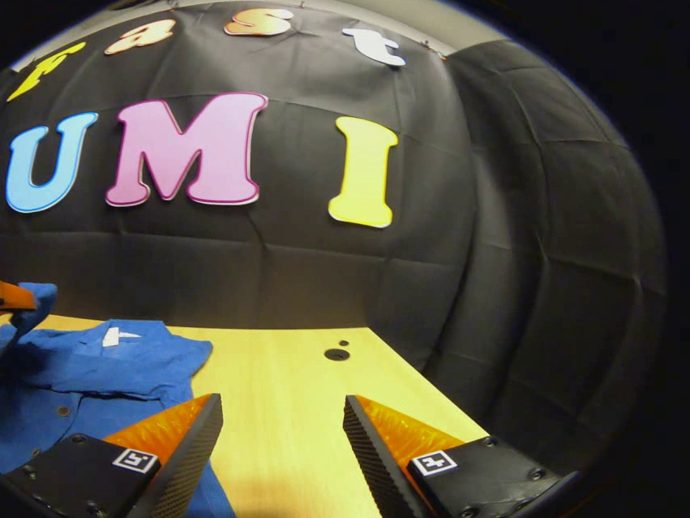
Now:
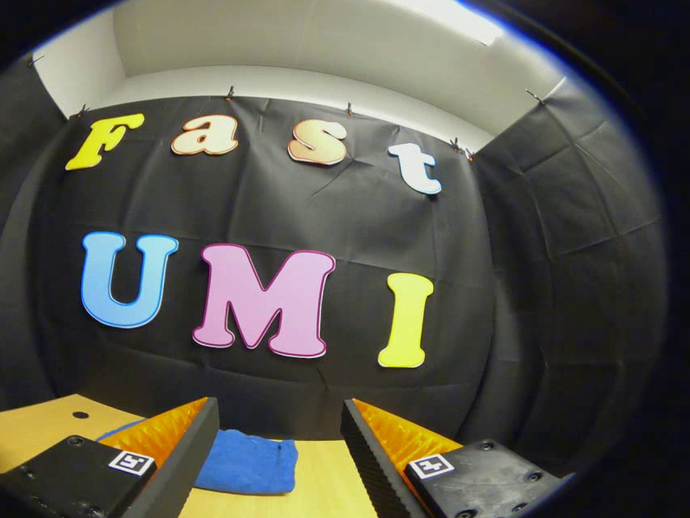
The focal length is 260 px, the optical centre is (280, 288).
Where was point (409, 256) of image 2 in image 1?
[365, 105]
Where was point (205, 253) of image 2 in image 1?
[121, 114]
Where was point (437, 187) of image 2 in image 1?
[400, 61]
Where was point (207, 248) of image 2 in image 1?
[124, 110]
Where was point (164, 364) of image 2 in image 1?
[81, 243]
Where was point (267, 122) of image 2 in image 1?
[207, 16]
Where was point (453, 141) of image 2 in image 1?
[423, 42]
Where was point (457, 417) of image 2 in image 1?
[440, 310]
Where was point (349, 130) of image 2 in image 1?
[297, 14]
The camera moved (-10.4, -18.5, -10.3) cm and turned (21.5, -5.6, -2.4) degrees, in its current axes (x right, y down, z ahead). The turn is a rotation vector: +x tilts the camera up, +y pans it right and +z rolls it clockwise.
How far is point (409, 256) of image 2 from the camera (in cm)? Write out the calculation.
Match in image 1: (365, 105)
Lens distortion: too large to triangulate
Estimated depth ≈ 68.3 cm
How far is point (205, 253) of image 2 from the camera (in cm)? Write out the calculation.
Match in image 1: (121, 114)
Lens distortion: too large to triangulate
Estimated depth ≈ 65.4 cm
